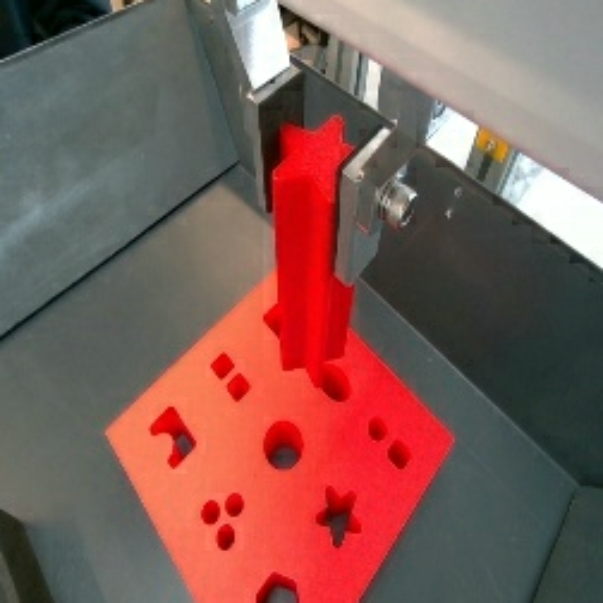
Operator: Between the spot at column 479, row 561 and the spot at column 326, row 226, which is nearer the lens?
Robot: the spot at column 326, row 226
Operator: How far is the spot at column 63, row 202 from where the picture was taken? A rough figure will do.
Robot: 18 inches
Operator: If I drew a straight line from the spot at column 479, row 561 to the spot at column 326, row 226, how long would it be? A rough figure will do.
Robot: 13 inches
